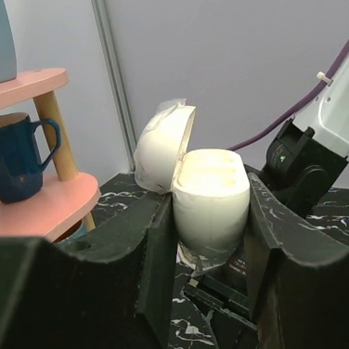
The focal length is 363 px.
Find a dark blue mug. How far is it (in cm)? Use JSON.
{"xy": [9, 155], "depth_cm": 46.3}
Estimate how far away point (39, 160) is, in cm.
51.0
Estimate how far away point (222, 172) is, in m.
0.124
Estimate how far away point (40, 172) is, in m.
0.511
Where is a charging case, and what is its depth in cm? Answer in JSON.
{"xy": [210, 192], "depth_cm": 11.1}
